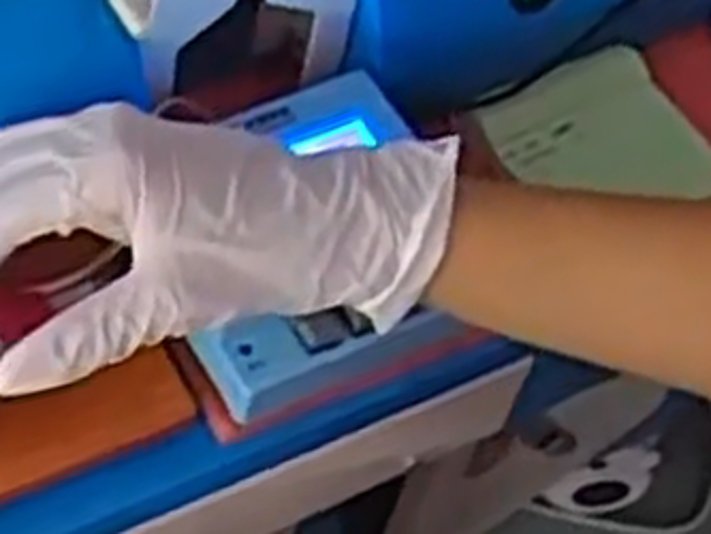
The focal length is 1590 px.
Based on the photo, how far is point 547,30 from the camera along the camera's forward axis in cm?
64.6

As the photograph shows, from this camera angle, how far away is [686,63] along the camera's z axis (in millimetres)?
685

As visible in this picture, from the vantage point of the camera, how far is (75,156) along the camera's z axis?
1.593ft

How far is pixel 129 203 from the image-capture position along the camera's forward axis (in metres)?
0.485

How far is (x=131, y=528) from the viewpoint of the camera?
0.557 meters

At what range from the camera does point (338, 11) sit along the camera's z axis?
0.595m

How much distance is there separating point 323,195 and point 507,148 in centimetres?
14.0

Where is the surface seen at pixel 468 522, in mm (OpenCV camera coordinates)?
(76, 175, 1111)

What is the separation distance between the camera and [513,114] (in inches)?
25.24

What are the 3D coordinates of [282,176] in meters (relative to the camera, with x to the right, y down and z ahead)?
(-0.024, -0.029, 0.518)

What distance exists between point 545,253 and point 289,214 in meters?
0.083

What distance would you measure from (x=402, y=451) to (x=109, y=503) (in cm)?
14.1

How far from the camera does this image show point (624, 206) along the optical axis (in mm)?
535

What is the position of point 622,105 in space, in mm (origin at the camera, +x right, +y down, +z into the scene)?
(100, -61, 656)

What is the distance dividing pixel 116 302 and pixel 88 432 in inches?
2.56

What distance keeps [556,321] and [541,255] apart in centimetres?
2.4

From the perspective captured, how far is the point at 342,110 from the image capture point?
0.588m
